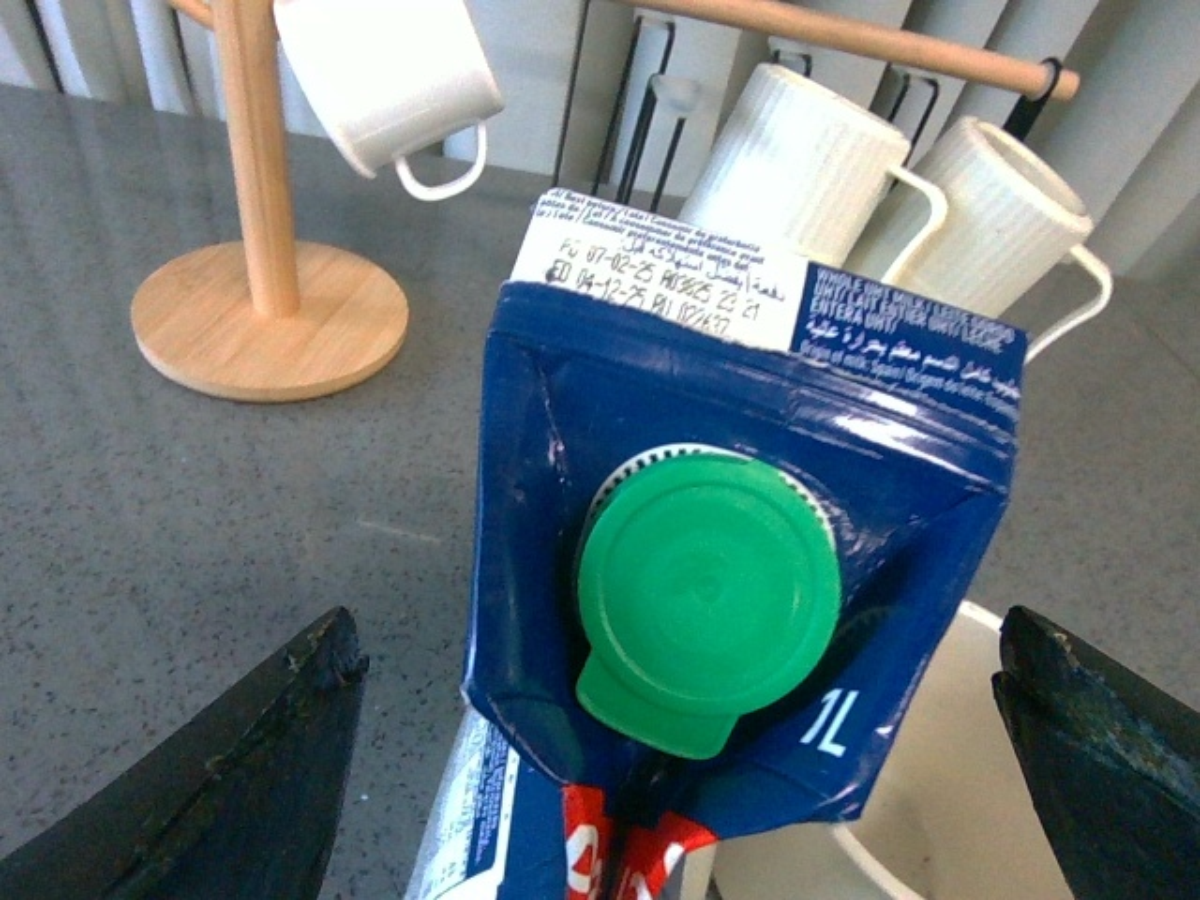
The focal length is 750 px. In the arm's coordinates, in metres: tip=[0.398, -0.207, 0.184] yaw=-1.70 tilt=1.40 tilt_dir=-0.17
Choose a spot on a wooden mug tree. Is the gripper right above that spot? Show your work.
Wooden mug tree: pixel (272, 317)
Going straight down, the gripper lands at: (666, 619)
Error right in the picture ≈ -0.143 m
Error up in the picture ≈ 0.263 m
Picture right, in the arm's axes = (cos(yaw), sin(yaw)) = (cos(-1.70), sin(-1.70)) = (-0.129, -0.992)
Picture up, in the arm's axes = (-sin(yaw), cos(yaw)) = (0.992, -0.129)
Move = error right * picture right + error up * picture up = -0.143 * (-0.129, -0.992) + 0.263 * (0.992, -0.129) = (0.279, 0.108) m
Target = tip + move = (0.398, -0.207) + (0.279, 0.108) = (0.677, -0.099) m
Distance to move = sqrt(0.279^2 + 0.108^2) = 0.299 m
Lined up (within 0.02 m)? 0.299 >= 0.02, so no
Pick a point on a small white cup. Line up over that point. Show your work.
Small white cup: pixel (797, 173)
Going straight down, the gripper lands at: (666, 619)
Error right in the picture ≈ 0.077 m
Error up in the picture ≈ 0.253 m
Picture right, in the arm's axes = (cos(yaw), sin(yaw)) = (cos(-1.70), sin(-1.70)) = (-0.129, -0.992)
Picture up, in the arm's axes = (-sin(yaw), cos(yaw)) = (0.992, -0.129)
Move = error right * picture right + error up * picture up = 0.077 * (-0.129, -0.992) + 0.253 * (0.992, -0.129) = (0.241, -0.109) m
Target = tip + move = (0.398, -0.207) + (0.241, -0.109) = (0.639, -0.316) m
Distance to move = sqrt(0.241^2 + (-0.109)^2) = 0.265 m
Lined up before moving (within 0.02 m)? 0.265 >= 0.02, so no
